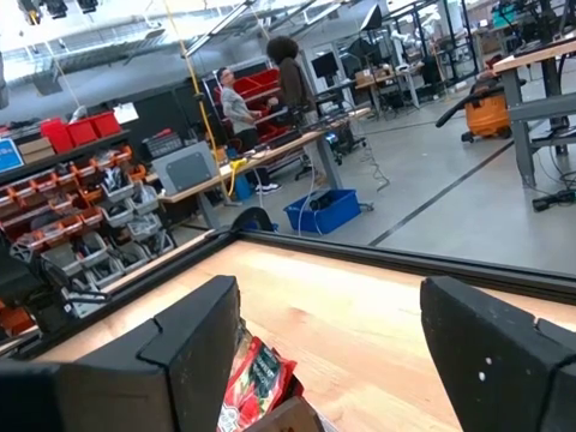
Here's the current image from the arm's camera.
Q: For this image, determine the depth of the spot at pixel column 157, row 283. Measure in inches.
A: I'd say 29.9 in.
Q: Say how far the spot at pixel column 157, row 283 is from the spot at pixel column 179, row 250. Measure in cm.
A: approx 13.1 cm
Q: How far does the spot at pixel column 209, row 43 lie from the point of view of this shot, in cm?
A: Around 485.9 cm.
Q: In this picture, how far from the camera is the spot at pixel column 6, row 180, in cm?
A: Looks like 200.7 cm.
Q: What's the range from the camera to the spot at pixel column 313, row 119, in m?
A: Looks like 3.253 m.
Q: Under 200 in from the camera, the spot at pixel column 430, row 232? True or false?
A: true
